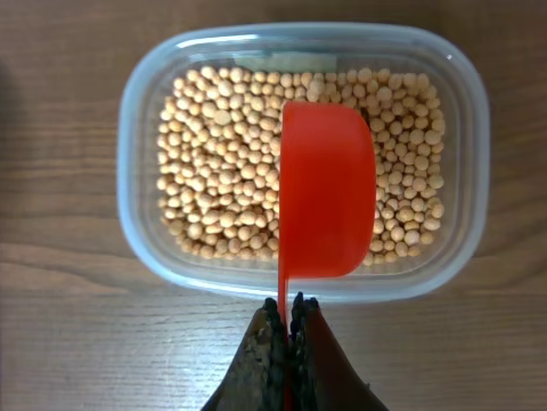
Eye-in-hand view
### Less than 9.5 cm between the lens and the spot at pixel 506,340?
no

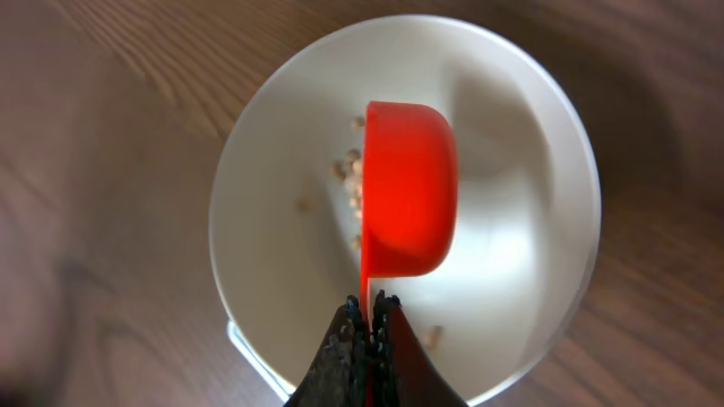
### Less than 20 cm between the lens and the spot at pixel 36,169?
no

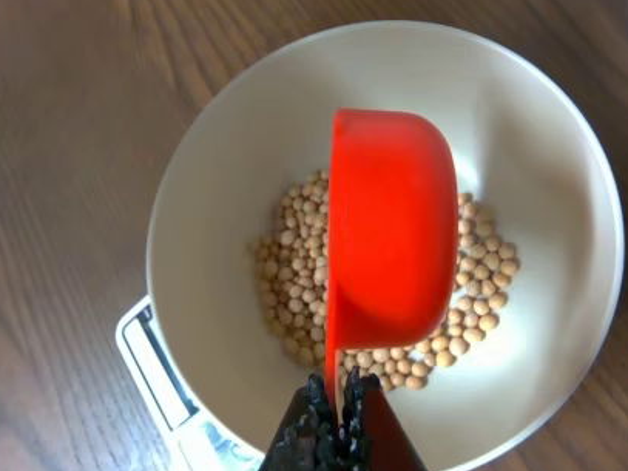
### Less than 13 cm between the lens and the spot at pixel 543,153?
no

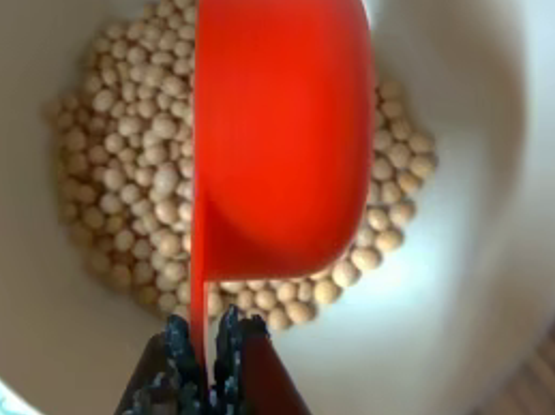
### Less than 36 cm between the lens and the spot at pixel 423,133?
yes

